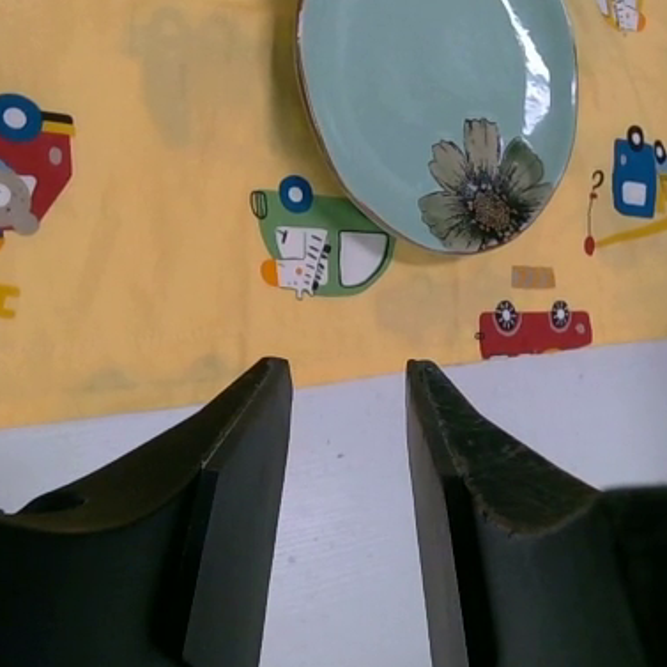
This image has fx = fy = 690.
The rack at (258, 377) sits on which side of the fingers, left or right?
No rack in this image
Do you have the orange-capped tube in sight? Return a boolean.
False
